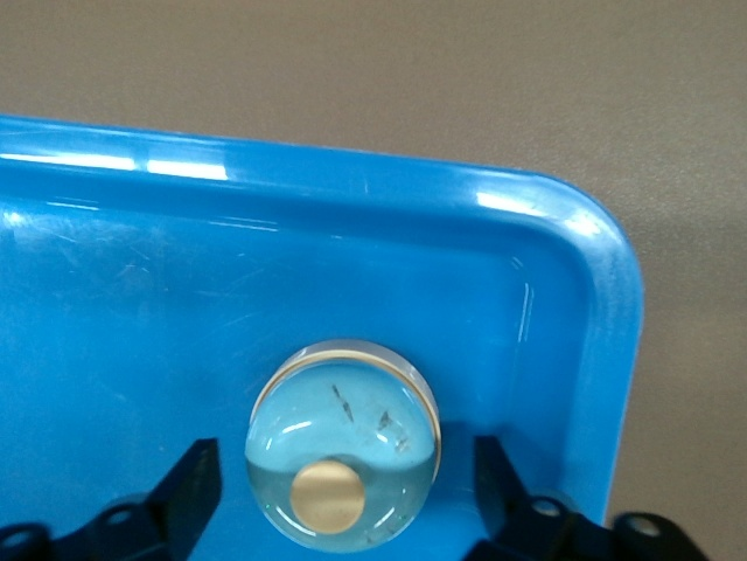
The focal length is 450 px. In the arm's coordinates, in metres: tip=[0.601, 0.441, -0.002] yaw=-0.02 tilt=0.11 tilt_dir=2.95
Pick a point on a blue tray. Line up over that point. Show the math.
Blue tray: at (172, 263)
Going straight down, the gripper lands at: (346, 446)
Error right in the image ≈ -0.059 m
Error up in the image ≈ 0.068 m
Image right, in the arm's axes = (cos(yaw), sin(yaw)) = (cos(-0.02), sin(-0.02)) = (1.000, -0.020)
Image up, in the arm's axes = (-sin(yaw), cos(yaw)) = (0.020, 1.000)
Move = error right · image right + error up · image up = -0.059 · (1.000, -0.020) + 0.068 · (0.020, 1.000) = (-0.058, 0.069) m
Goal = tip + move = (0.601, 0.441) + (-0.058, 0.069) = (0.543, 0.510) m
Distance to move = √((-0.058)² + 0.069²) = 0.090 m
Lined up before moving (within 0.02 m)? 0.090 ≥ 0.02, so no
